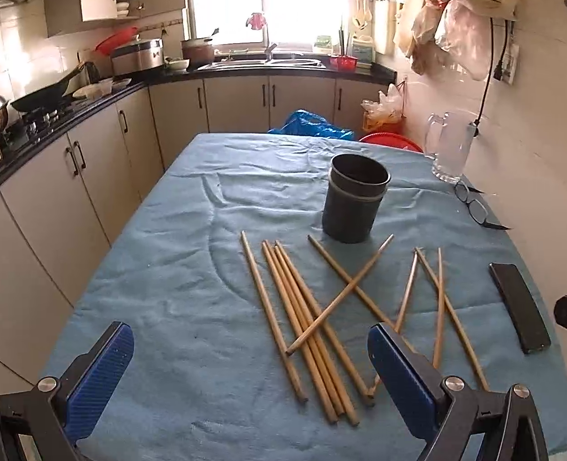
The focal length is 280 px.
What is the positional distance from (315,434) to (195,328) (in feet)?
0.53

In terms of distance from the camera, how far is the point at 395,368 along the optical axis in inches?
3.35

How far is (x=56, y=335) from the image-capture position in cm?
74.5

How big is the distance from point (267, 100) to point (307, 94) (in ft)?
0.74

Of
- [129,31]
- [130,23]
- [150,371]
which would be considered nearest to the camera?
[150,371]

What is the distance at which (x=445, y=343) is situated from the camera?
26.2 cm

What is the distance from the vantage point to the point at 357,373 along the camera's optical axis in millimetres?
234

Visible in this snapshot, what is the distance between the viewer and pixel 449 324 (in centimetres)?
28.2

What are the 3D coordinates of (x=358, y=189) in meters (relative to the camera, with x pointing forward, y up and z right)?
(0.325, 0.050, 0.091)

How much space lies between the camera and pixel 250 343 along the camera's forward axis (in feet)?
0.85

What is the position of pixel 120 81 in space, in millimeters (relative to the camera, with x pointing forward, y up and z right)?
(1216, 881, -902)

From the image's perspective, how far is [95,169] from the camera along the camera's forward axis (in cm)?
100.2

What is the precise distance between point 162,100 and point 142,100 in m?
0.14

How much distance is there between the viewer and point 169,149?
65.03 inches

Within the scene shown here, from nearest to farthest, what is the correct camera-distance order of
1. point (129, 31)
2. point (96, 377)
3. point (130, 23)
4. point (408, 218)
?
point (96, 377) → point (408, 218) → point (129, 31) → point (130, 23)

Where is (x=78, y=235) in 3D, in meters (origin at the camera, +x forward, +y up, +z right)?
(0.915, -0.012, -0.844)

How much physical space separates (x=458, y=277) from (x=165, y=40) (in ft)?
7.29

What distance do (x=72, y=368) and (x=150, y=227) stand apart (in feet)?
1.15

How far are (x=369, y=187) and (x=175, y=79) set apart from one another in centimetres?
150.6

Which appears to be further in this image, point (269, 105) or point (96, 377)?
point (269, 105)

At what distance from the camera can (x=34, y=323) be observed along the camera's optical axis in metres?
0.63

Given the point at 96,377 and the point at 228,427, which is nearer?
the point at 96,377
